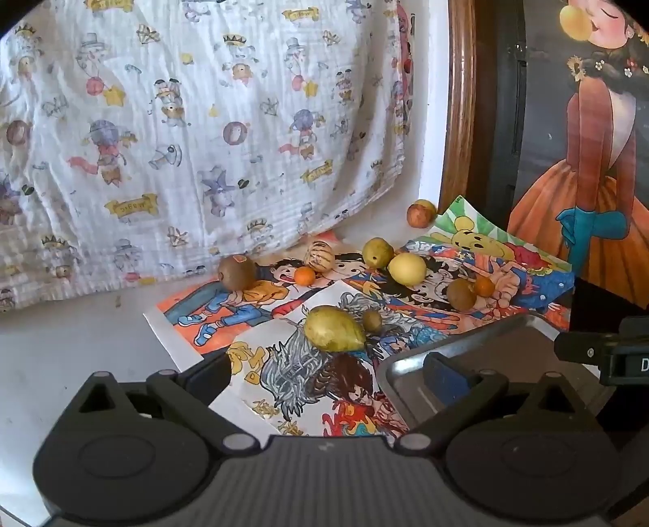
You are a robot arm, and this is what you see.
Input: Which way do you tap the small orange fruit near <305, 275>, right or left in this view, to open the gap between it and the pale yellow fruit near <406, 268>?
Output: Left.
Input: After releasing the pale yellow fruit near <406, 268>, which way in the camera image should the wrist move to get to the small orange fruit near <305, 275>, right or left?
Output: Left.
